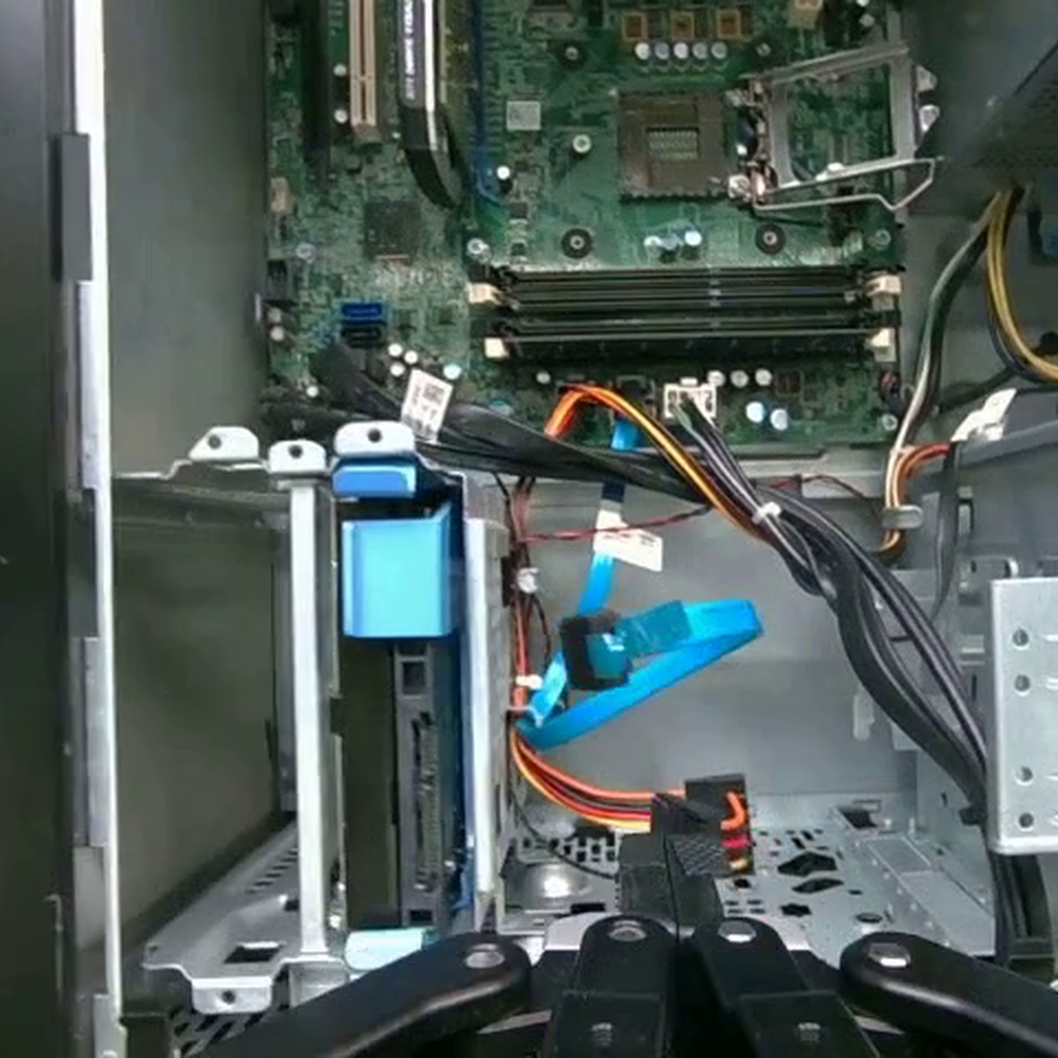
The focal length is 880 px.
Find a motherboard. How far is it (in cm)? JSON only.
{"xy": [514, 219], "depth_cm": 33.7}
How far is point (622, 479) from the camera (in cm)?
28.2
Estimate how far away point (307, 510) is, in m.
0.198
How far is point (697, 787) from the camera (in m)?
0.212
